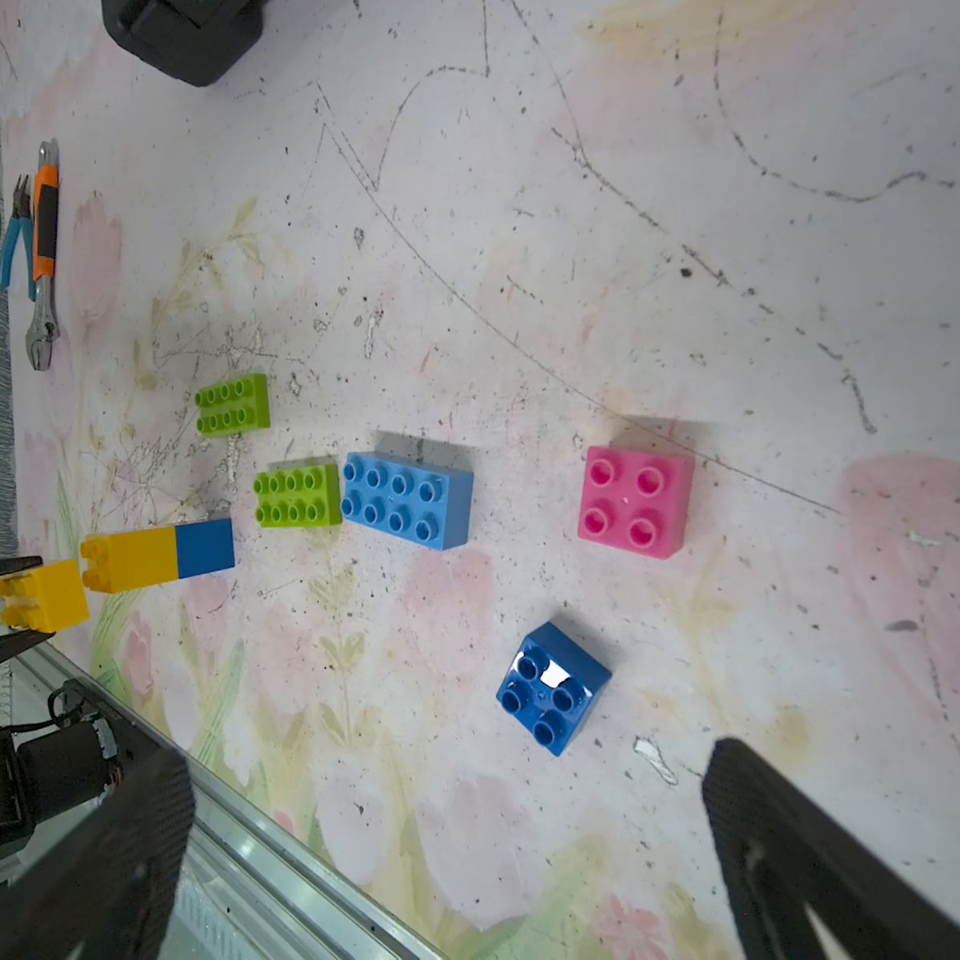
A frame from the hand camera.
On the image's horizontal axis, does the pink square brick at (638,485) fall left or right of the yellow block at (46,598)?
Answer:
right
After a forward step of 50 millimeters, would the gripper's fingertips sit beyond the pink square brick at (638,485)?
Answer:
no
When the pink square brick at (638,485) is moved over to the yellow block at (46,598), does it end up farther from the camera or closer to it?
Answer:
farther
